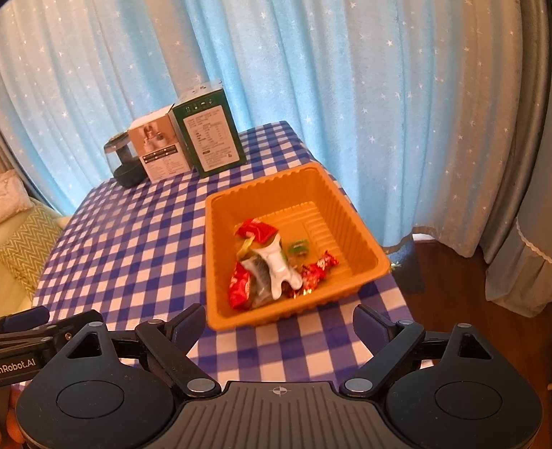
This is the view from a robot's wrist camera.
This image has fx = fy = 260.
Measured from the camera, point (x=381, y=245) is 49 inches away.
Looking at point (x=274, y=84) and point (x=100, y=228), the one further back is point (x=274, y=84).
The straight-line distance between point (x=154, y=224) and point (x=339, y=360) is 19 inches.
